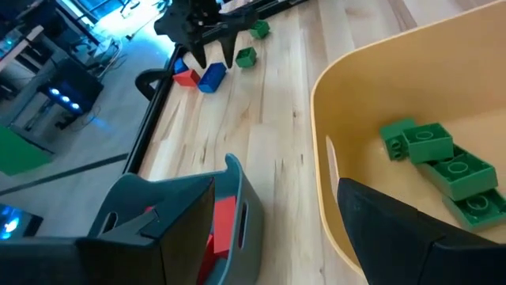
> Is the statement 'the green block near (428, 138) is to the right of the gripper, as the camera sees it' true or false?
True
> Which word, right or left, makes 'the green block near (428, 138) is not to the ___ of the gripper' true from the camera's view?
Left
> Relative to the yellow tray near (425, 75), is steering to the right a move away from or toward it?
Toward
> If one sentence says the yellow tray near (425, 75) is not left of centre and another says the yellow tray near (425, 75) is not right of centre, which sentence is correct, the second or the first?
The first
